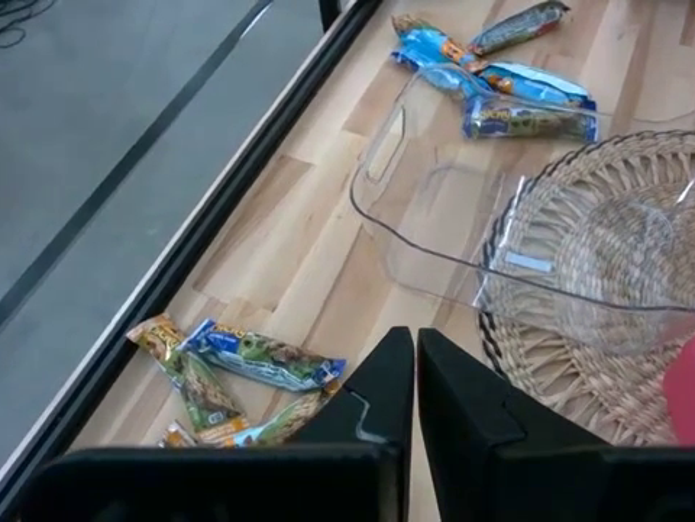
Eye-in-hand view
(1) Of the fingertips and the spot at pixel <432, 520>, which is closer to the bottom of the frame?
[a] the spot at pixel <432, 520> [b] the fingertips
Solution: [a]
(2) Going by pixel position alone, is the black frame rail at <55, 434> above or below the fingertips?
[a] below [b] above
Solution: [a]
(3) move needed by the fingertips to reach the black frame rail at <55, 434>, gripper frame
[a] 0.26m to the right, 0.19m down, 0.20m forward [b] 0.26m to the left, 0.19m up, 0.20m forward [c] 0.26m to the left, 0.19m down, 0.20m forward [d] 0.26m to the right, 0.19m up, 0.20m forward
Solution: [c]
